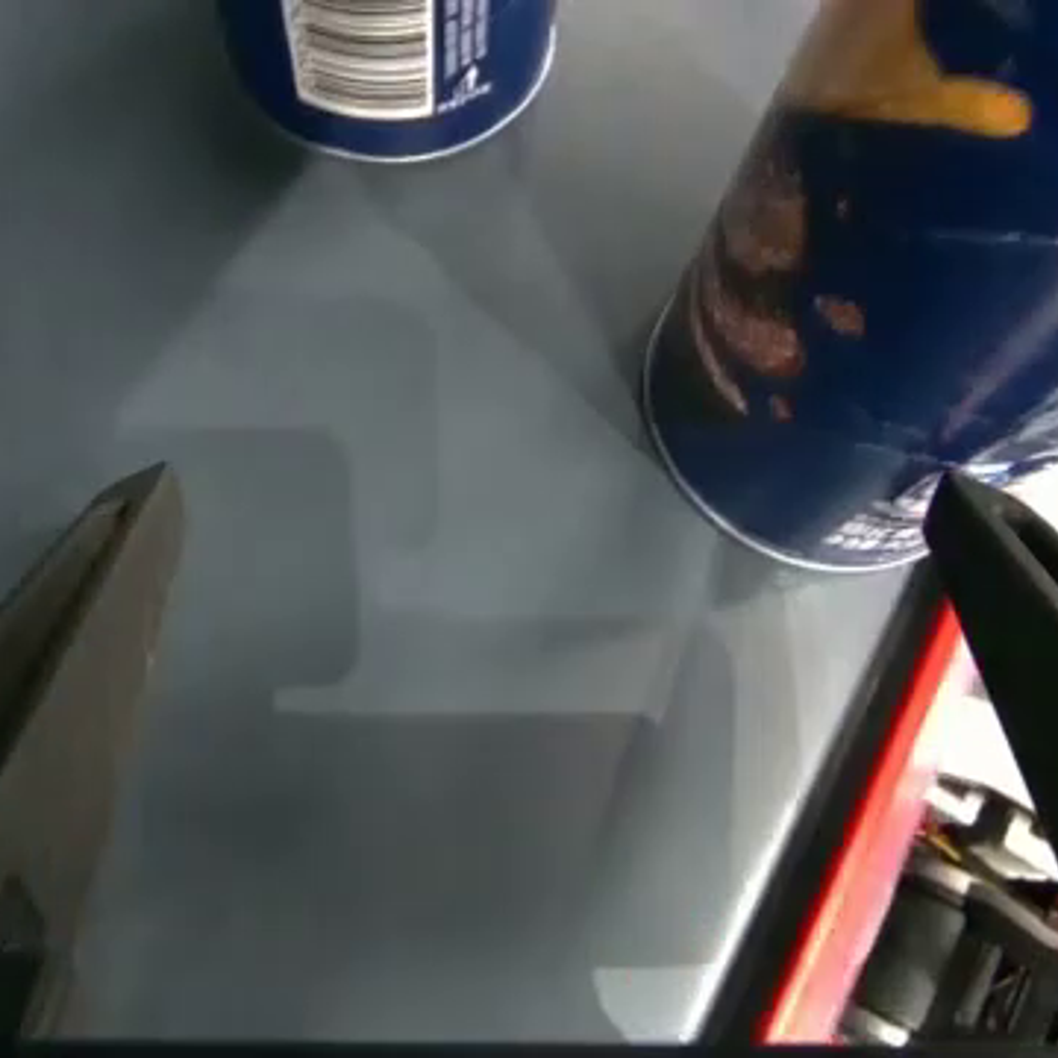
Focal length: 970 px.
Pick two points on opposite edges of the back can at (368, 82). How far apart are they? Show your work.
Physical size ≈ 5.3 cm
Edge pixels: (245, 82), (542, 82)
Size in the image = 542 − 245 = 297 px
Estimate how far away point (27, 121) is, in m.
0.187
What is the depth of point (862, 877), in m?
0.153
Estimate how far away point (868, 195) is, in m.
0.098
